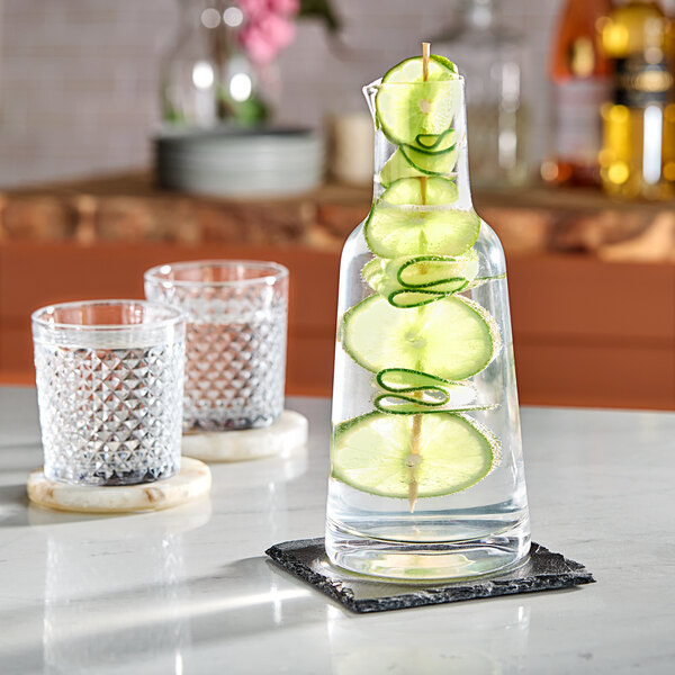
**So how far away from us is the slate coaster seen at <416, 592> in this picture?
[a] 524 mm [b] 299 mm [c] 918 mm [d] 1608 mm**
[c] 918 mm

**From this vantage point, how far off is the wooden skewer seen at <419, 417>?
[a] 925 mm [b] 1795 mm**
[a] 925 mm

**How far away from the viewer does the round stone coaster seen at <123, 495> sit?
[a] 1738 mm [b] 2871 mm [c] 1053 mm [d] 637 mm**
[c] 1053 mm

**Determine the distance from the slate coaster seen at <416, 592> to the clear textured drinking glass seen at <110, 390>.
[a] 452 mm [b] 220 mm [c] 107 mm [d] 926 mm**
[b] 220 mm

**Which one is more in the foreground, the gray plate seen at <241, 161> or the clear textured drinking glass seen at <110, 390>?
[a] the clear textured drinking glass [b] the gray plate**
[a] the clear textured drinking glass

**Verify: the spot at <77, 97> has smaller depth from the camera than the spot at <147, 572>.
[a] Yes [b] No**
[b] No

